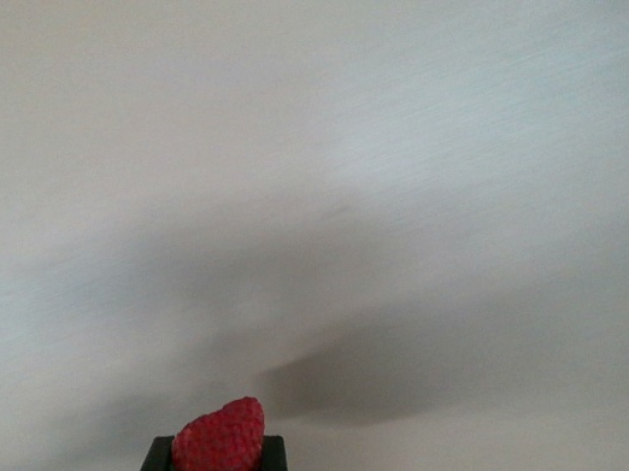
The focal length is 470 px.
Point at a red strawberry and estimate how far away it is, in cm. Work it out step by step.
Position in the image: (217, 448)
Edges: (172, 463), (260, 463)
Span in the image = 260 - 172 = 88 px
Real span: about 2.6 cm
Depth = focal length * real span / span in the image = 470 * 2.6 / 88 = 13.9 cm
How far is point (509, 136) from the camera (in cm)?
15.7
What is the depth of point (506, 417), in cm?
17.5
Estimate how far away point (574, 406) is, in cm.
17.1
